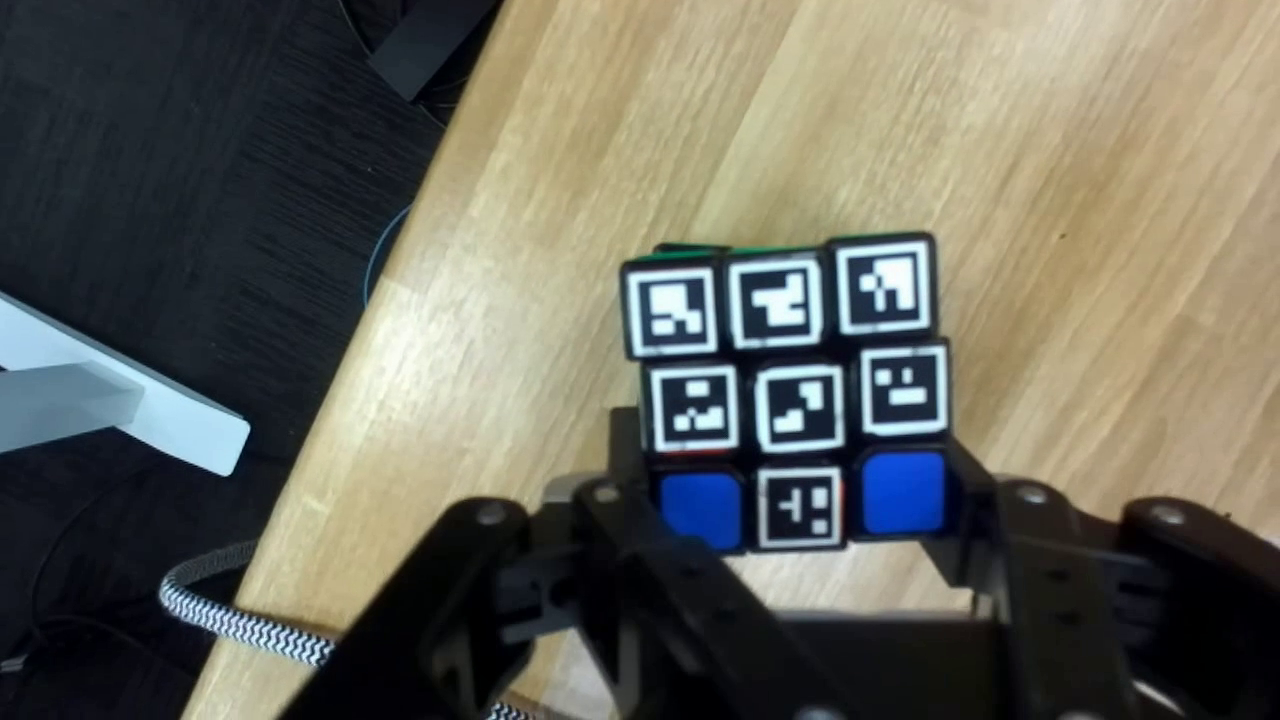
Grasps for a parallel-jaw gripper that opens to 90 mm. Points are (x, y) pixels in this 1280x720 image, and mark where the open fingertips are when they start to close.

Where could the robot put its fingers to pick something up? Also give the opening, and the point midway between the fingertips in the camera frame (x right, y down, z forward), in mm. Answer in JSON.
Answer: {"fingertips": [[293, 707], [309, 558]], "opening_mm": 44, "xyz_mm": [-93, 74, 202]}

